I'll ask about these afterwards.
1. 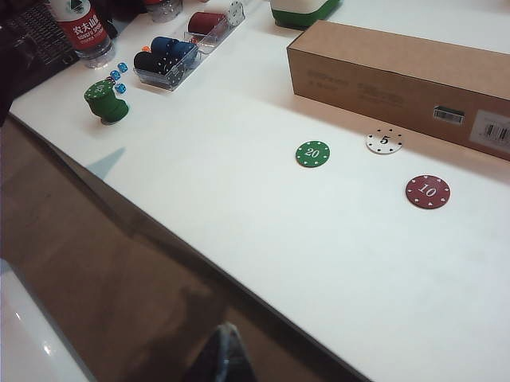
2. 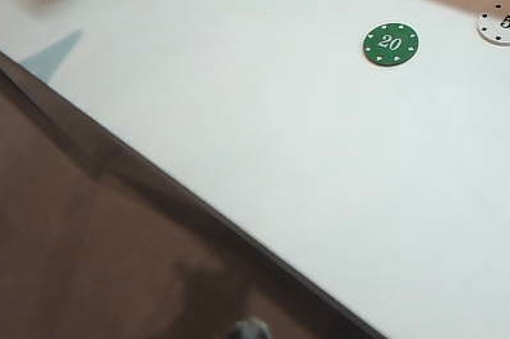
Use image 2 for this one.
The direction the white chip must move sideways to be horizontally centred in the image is left.
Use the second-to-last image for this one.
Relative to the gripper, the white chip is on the right.
